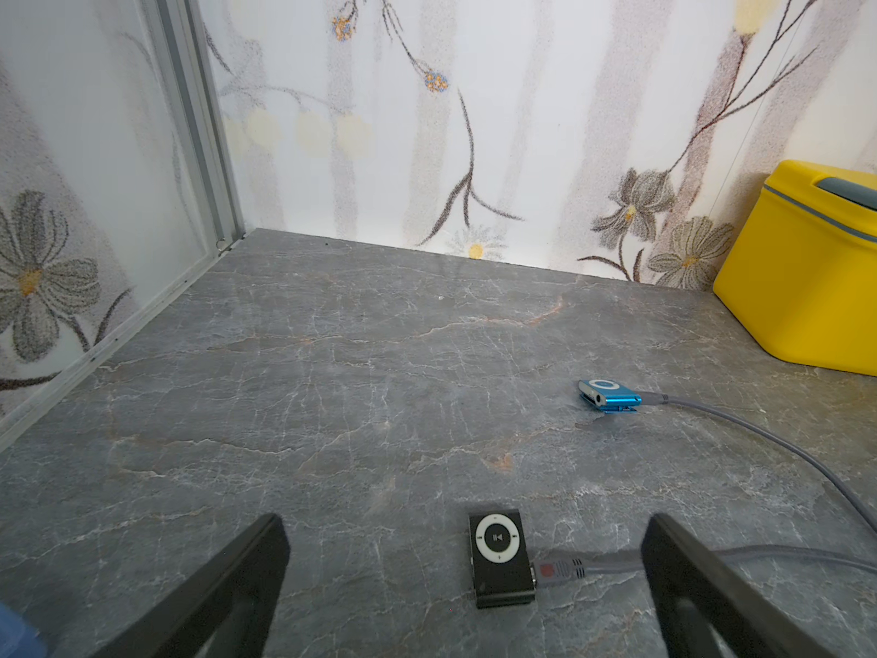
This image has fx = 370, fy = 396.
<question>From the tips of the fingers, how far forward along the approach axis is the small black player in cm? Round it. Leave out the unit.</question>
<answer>4</answer>
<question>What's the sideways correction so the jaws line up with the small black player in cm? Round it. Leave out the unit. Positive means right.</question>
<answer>2</answer>
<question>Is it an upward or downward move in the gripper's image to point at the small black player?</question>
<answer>down</answer>
